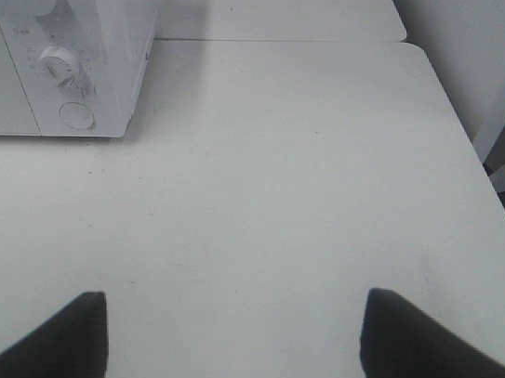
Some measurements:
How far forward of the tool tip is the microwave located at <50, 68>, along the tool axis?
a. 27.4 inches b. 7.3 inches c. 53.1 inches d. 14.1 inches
d

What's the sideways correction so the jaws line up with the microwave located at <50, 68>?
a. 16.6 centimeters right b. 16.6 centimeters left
b

